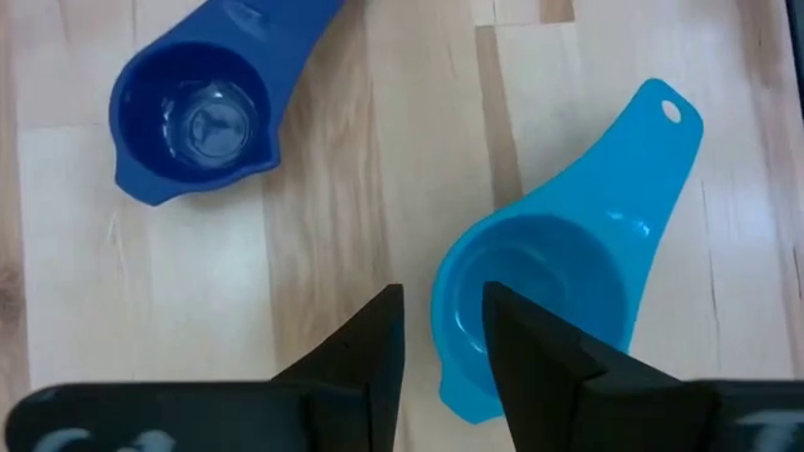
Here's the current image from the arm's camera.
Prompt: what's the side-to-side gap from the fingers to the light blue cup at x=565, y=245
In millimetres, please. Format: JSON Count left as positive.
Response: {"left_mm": -44}

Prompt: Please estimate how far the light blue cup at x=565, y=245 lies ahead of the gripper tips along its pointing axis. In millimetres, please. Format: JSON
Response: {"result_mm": 32}

